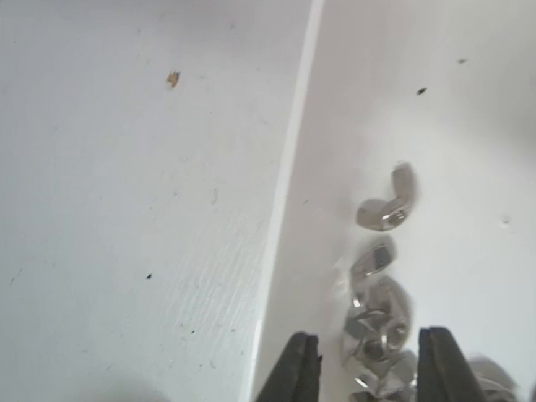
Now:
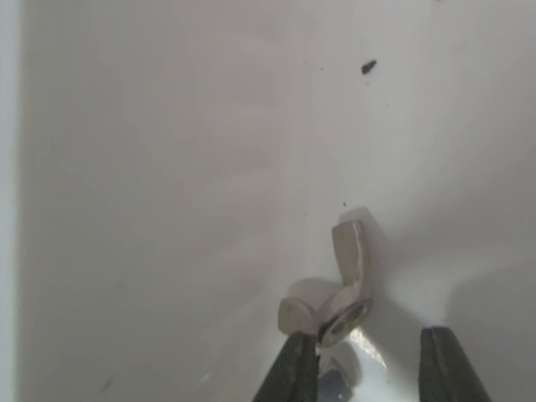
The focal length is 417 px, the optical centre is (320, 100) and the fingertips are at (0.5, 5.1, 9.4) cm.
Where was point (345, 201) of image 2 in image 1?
[399, 158]
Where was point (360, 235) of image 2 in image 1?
[408, 176]
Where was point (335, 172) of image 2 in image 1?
[396, 142]
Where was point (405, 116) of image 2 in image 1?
[436, 118]
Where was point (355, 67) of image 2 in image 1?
[415, 90]
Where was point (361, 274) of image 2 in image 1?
[405, 195]
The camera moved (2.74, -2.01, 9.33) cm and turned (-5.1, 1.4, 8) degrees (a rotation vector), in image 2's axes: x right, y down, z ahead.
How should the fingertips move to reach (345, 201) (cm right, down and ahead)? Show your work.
Match in image 1: (399, 158)
Lens distortion: small
With the camera's turn undone = (399, 158) rotated by (5.1, -1.4, -8) degrees = (393, 110)
Disparity in y = 110 - 201 = -91 px
Pixels from centre = 110 - 100 = 10 px
Depth = (focal length * move down - pixels from centre * move ahead) / disparity = (417 * (-2.01) - 10 * 9.33) / (-91) = (-838.17 - 93.3) / (-91) = -931.47 / (-91) = 10.2 cm
Right of the camera ≈ 0.6 cm
Down from the camera ≈ 2.3 cm
Offset = (right, down, depth) - fingertips = (0.6, 2.3, 10.2) - (0.5, 5.1, 9.4) = (0.1, -2.8, 0.8) cm
Between the fingers? no
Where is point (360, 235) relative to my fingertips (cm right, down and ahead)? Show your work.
Match in image 1: (408, 176)
Lens distortion: small
With the camera's turn undone = (408, 176) rotated by (5.1, -1.4, -8) degrees = (404, 126)
Disparity in y = 126 - 235 = -109 px
Pixels from centre = 126 - 100 = 26 px
Depth = (focal length * move down - pixels from centre * move ahead) / disparity = (417 * (-2.01) - 26 * 9.33) / (-109) = (-838.17 - 242.58) / (-109) = -1080.75 / (-109) = 9.9 cm
Right of the camera ≈ 0.9 cm
Down from the camera ≈ 3.0 cm
Offset = (right, down, depth) - fingertips = (0.9, 3.0, 9.9) - (0.5, 5.1, 9.4) = (0.4, -2.1, 0.5) cm
Between the fingers? maybe
